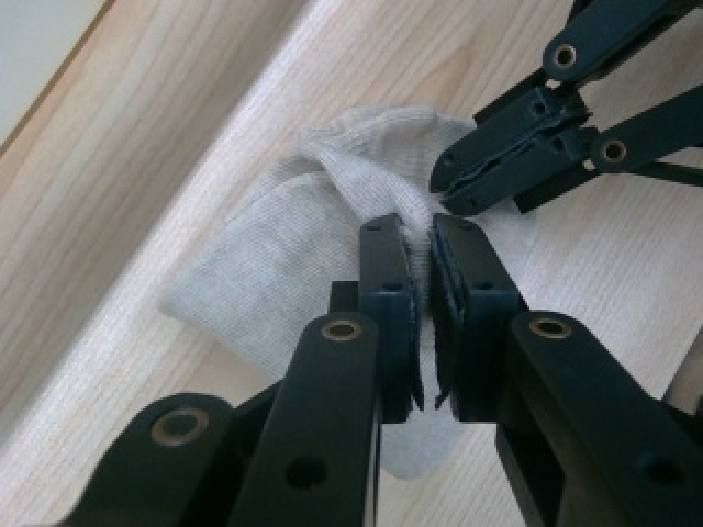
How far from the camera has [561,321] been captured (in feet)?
0.22

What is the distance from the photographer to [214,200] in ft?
0.47

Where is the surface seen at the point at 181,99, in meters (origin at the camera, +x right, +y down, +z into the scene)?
(-0.049, -0.047, 0.141)

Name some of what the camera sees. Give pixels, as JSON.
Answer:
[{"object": "pale sock", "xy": [291, 253]}]

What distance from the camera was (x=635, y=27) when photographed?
0.09 meters

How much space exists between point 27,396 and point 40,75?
86mm

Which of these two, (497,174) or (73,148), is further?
(73,148)

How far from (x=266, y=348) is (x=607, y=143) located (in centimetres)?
8.9

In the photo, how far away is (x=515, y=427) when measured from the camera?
0.07 meters

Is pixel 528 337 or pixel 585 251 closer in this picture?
pixel 528 337

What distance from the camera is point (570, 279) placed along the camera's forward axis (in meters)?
0.15

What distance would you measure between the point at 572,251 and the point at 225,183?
0.11 metres

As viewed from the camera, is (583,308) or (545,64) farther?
(583,308)

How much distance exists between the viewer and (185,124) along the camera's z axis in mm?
141

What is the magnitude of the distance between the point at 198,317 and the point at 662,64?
0.17 meters

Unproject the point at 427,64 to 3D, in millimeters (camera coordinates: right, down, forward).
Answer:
(24, -62, 148)

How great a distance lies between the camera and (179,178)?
0.14 metres

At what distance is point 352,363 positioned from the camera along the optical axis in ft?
0.20
